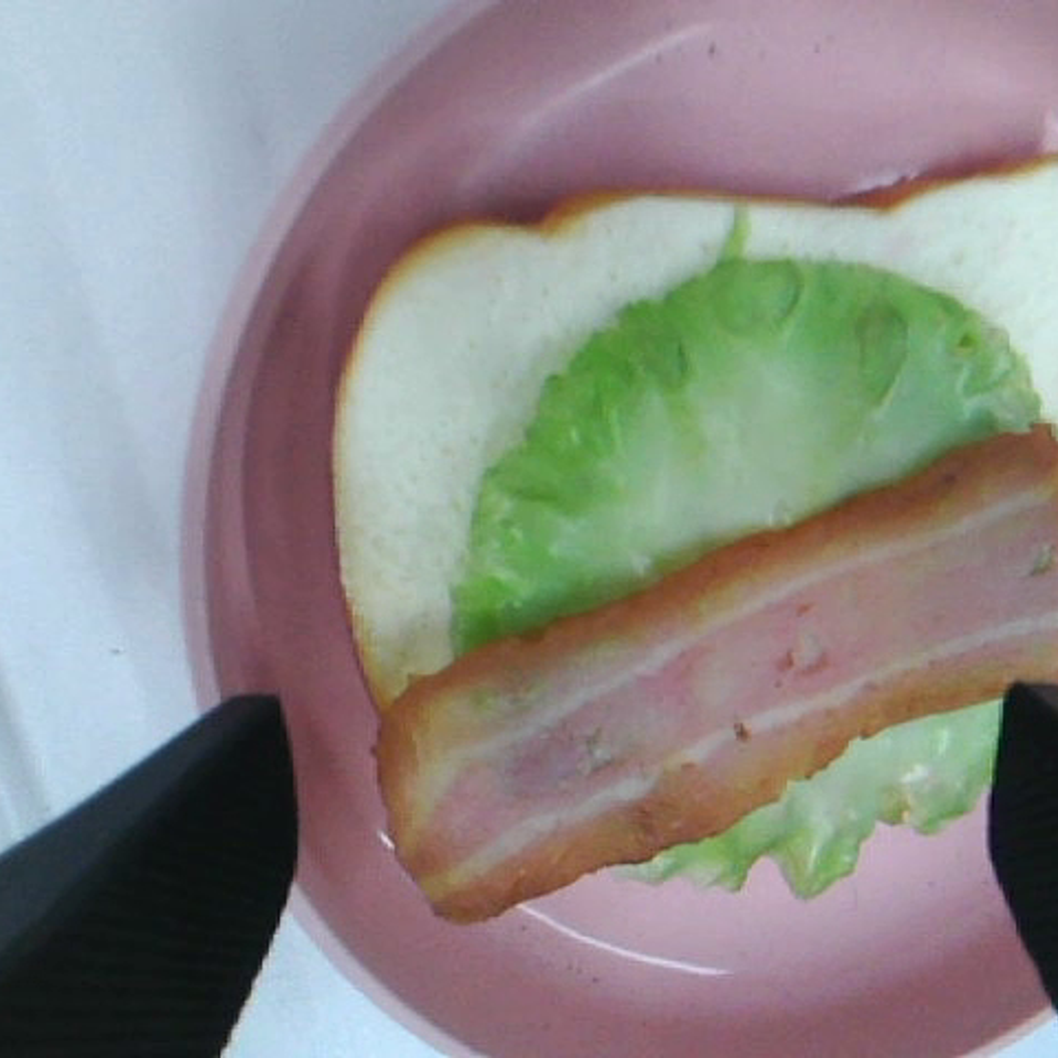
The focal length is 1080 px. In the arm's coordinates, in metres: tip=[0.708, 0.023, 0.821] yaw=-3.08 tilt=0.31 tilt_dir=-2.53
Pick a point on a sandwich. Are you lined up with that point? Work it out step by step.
Sandwich: pixel (721, 508)
Going straight down, the gripper lands at: (542, 610)
Error right in the picture ≈ 0.031 m
Error up in the picture ≈ 0.015 m
Picture right, in the arm's axes = (cos(yaw), sin(yaw)) = (cos(-3.08), sin(-3.08)) = (-0.998, -0.062)
Picture up, in the arm's axes = (-sin(yaw), cos(yaw)) = (0.062, -0.998)
Move = error right * picture right + error up * picture up = 0.031 * (-0.998, -0.062) + 0.015 * (0.062, -0.998) = (-0.030, -0.017) m
Target = tip + move = (0.708, 0.023) + (-0.030, -0.017) = (0.678, 0.006) m
Length of the move = sqrt((-0.030)^2 + (-0.017)^2) = 0.034 m
Lined up (within 0.02 m)? 0.034 >= 0.02, so no
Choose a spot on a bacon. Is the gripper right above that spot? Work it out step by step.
Bacon: pixel (589, 743)
Going straight down, the gripper lands at: (542, 610)
Error right in the picture ≈ 0.007 m
Error up in the picture ≈ -0.021 m
Picture right, in the arm's axes = (cos(yaw), sin(yaw)) = (cos(-3.08), sin(-3.08)) = (-0.998, -0.062)
Picture up, in the arm's axes = (-sin(yaw), cos(yaw)) = (0.062, -0.998)
Move = error right * picture right + error up * picture up = 0.007 * (-0.998, -0.062) + (-0.021) * (0.062, -0.998) = (-0.008, 0.021) m
Target = tip + move = (0.708, 0.023) + (-0.008, 0.021) = (0.700, 0.044) m
Length of the move = sqrt((-0.008)^2 + 0.021^2) = 0.022 m
Lined up (within 0.02 m)? 0.022 >= 0.02, so no
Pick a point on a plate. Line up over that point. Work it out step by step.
Plate: pixel (516, 109)
Going straight down, the gripper lands at: (542, 610)
Error right in the picture ≈ 0.000 m
Error up in the picture ≈ 0.078 m
Picture right, in the arm's axes = (cos(yaw), sin(yaw)) = (cos(-3.08), sin(-3.08)) = (-0.998, -0.062)
Picture up, in the arm's axes = (-sin(yaw), cos(yaw)) = (0.062, -0.998)
Move = error right * picture right + error up * picture up = 0.000 * (-0.998, -0.062) + 0.078 * (0.062, -0.998) = (0.005, -0.078) m
Target = tip + move = (0.708, 0.023) + (0.005, -0.078) = (0.713, -0.055) m
Length of the move = sqrt(0.005^2 + (-0.078)^2) = 0.078 m
Already lined up (within 0.02 m)? 0.078 >= 0.02, so no
